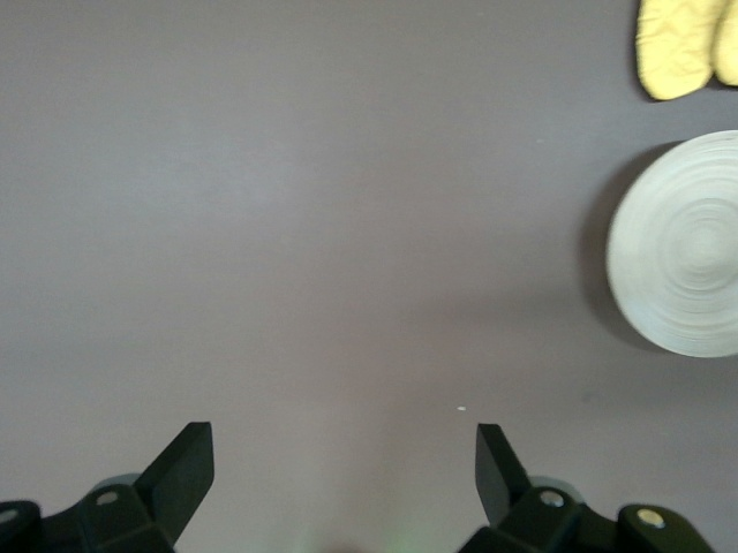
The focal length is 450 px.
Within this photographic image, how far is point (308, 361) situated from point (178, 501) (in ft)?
1.72

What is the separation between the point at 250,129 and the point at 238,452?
18.37 inches

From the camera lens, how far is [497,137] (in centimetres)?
59.5

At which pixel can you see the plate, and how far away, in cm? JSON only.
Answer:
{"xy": [683, 259], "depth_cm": 61.7}

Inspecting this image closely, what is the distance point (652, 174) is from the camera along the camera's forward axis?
1.866 feet

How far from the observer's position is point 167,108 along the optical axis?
583 millimetres

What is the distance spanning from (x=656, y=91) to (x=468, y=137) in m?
0.25

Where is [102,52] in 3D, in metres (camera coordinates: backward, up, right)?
(-0.570, 0.295, -0.349)

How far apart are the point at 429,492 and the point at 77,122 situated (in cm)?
72.4

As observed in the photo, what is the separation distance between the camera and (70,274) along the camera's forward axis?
0.62 metres

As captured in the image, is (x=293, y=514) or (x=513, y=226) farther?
(x=293, y=514)

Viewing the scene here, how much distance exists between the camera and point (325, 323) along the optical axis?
2.083 feet

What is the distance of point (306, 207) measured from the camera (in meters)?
0.61

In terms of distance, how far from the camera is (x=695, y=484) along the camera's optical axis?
0.69 meters

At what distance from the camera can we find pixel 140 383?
0.65 meters

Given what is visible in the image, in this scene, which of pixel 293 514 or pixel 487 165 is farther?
pixel 293 514

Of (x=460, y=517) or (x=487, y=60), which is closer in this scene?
(x=487, y=60)

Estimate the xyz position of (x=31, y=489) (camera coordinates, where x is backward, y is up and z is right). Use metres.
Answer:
(-0.675, -0.316, -0.518)
